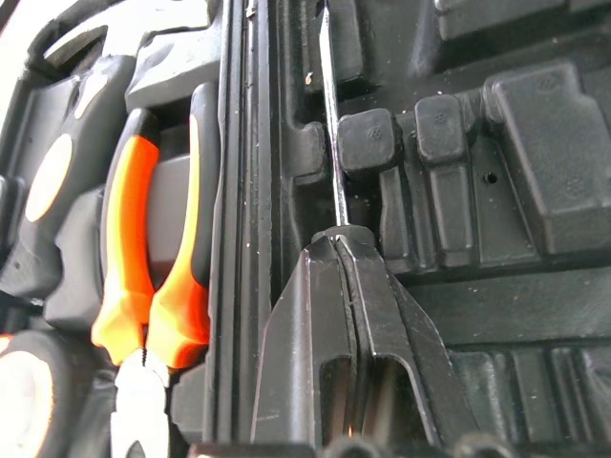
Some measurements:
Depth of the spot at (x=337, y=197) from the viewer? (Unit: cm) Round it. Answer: 12 centimeters
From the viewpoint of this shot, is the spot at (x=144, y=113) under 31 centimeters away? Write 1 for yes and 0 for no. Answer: 1
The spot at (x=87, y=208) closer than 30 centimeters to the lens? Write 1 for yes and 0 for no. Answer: 1
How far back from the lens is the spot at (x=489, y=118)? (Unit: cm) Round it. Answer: 10 centimeters
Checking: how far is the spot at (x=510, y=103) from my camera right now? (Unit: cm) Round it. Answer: 10 centimeters
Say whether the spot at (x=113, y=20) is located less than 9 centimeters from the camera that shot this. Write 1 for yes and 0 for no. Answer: 0
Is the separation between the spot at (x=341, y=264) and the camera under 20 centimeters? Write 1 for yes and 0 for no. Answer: 1
